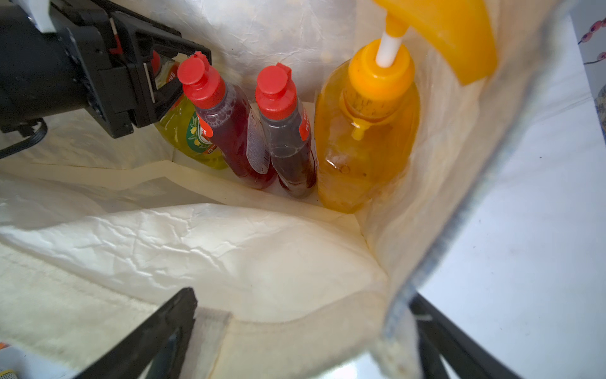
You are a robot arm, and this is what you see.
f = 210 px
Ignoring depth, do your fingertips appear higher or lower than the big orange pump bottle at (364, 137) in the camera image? The fingertips are lower in the camera image.
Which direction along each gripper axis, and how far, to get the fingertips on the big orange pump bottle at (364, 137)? Using the gripper's own axes, the move from the fingertips to the big orange pump bottle at (364, 137) is 4.4 centimeters right, 4.9 centimeters up and 7.7 centimeters forward.
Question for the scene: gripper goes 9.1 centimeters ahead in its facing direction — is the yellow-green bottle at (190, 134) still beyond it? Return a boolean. true
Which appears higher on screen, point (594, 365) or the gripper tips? In the photo, the gripper tips appear higher than point (594, 365).
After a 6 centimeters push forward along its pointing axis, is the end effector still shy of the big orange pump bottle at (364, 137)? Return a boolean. true
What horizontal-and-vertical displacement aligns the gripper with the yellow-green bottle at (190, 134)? Move 13.0 centimeters left and 2.1 centimeters up to align with the yellow-green bottle at (190, 134).
